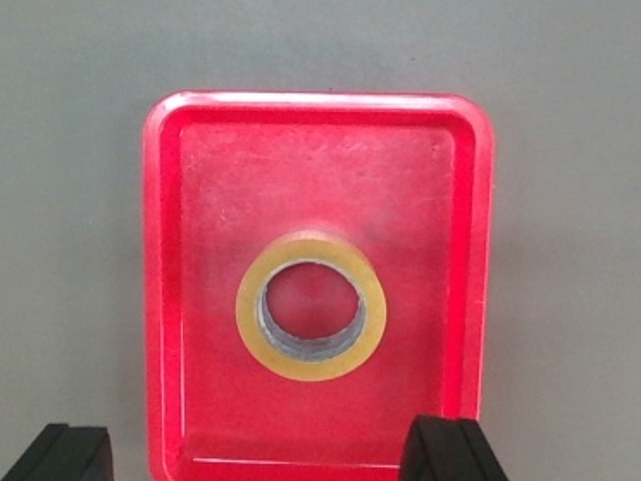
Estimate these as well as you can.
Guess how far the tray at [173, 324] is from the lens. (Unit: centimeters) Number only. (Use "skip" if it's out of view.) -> 54.0
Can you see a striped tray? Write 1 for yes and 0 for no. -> 0
